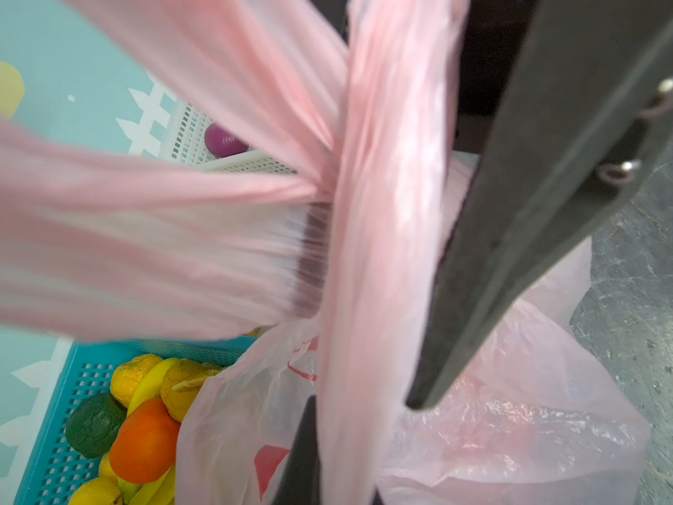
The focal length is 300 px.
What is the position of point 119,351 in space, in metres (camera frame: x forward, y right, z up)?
(0.440, -0.322, -0.136)

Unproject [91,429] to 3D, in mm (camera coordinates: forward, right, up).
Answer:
(368, -303, -203)

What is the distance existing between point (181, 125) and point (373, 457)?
581mm

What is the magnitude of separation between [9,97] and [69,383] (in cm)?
35.4

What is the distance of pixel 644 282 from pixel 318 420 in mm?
341

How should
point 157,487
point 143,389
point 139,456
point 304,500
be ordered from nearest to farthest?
1. point 304,500
2. point 139,456
3. point 157,487
4. point 143,389

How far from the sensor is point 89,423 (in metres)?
0.368

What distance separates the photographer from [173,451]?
33.3 centimetres

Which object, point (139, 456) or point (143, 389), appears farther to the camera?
point (143, 389)

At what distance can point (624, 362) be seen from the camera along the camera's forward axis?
0.264 m

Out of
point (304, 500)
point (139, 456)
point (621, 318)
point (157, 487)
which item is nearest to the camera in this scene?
point (304, 500)

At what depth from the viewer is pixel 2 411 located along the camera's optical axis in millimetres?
353

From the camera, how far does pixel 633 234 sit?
0.288 metres

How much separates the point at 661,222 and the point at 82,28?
2.493 ft

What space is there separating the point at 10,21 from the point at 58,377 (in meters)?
0.437

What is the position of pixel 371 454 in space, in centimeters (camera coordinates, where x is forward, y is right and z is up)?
(6.8, 0.8, -4.1)

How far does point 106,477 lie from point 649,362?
57.5 centimetres

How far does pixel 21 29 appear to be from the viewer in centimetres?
37.2

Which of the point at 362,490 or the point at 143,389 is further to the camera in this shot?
the point at 143,389

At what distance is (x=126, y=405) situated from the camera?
40.5 cm

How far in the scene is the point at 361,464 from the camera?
0.067 meters

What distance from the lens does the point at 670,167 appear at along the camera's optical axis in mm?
292

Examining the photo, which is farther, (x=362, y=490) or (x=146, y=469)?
(x=146, y=469)
